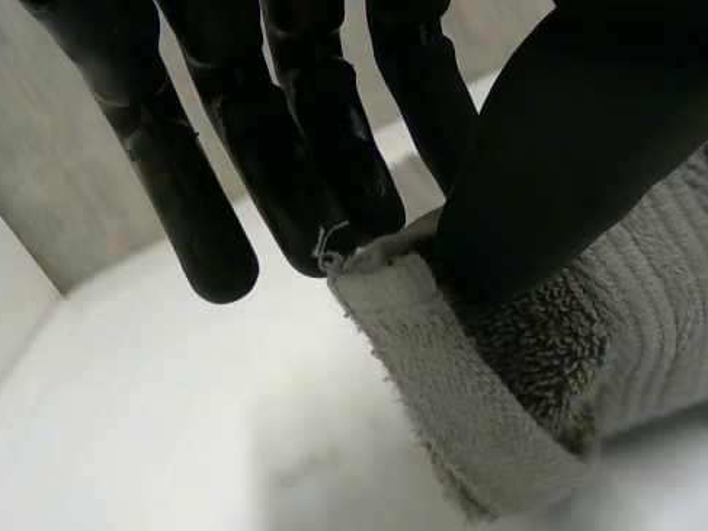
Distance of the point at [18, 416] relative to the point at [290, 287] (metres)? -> 0.221 m
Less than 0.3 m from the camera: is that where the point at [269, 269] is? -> nope
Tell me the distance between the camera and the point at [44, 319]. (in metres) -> 0.651 m
